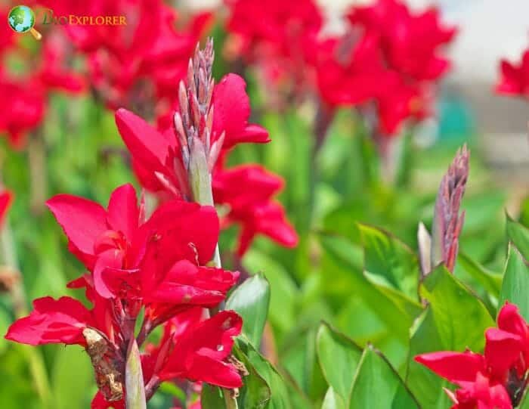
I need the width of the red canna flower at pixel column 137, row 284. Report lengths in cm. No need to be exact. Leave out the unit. 21
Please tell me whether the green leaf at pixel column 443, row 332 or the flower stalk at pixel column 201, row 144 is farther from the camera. green leaf
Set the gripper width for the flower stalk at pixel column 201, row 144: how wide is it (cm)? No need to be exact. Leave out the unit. 4
